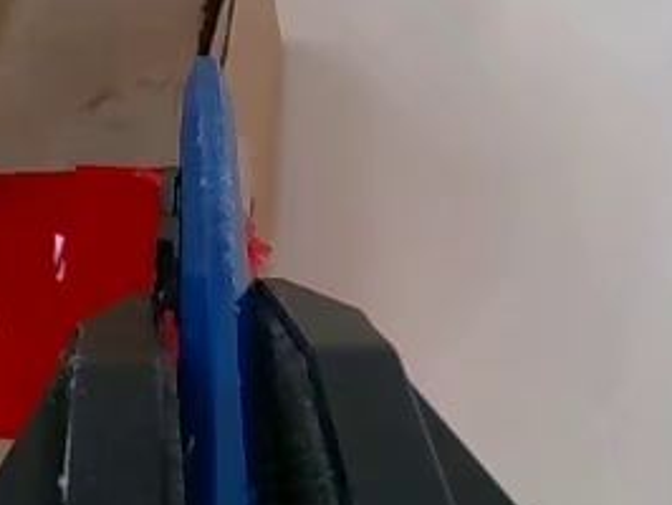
The spot at x=1, y=198 is how far from the camera? I'd say 159 millimetres.
i need the depth for the spot at x=226, y=402 Around 76 millimetres.
Estimate how far from the lens the spot at x=120, y=309 is. It's 85 millimetres away.
Is the spot at x=360, y=46 or is the spot at x=74, y=69 the farther one from the camera? The farther one is the spot at x=360, y=46.
Length of the straight line joining the spot at x=473, y=71 and the spot at x=360, y=46? The distance is about 26 millimetres.
Please report the distance between the lens and the spot at x=339, y=132. Approximately 228 millimetres.
how far is the spot at x=1, y=198 from the spot at x=74, y=69 in real life About 26 millimetres, straight-line.
